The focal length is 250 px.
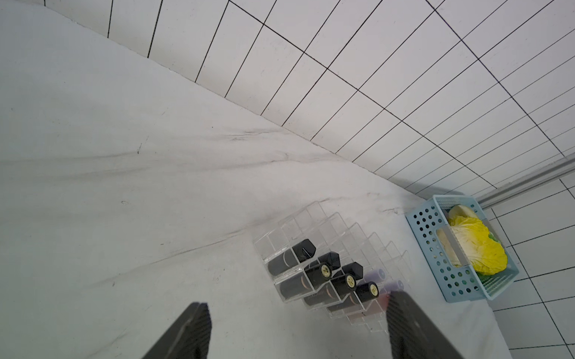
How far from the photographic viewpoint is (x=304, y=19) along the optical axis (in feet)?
1.213

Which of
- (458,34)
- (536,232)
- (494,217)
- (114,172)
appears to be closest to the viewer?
(114,172)

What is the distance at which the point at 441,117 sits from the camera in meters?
0.523

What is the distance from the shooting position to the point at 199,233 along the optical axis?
0.301 meters

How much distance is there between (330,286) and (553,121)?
623 millimetres

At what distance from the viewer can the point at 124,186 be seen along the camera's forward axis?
0.899 feet

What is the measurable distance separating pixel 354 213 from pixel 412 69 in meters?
0.267

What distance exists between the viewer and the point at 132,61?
1.184 ft

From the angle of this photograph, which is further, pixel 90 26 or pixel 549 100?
pixel 549 100

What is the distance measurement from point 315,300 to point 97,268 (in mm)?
232

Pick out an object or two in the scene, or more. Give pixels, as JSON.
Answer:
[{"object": "clear organizer", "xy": [325, 231]}]

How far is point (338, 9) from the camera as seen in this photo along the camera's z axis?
1.189 ft

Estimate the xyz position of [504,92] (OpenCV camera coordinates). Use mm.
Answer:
(418, -158, 484)

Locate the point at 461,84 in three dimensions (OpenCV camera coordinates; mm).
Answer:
(323, -167, 466)

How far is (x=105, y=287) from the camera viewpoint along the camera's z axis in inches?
8.90

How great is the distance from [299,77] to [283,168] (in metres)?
0.155

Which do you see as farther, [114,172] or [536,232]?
[536,232]

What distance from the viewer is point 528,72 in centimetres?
45.3
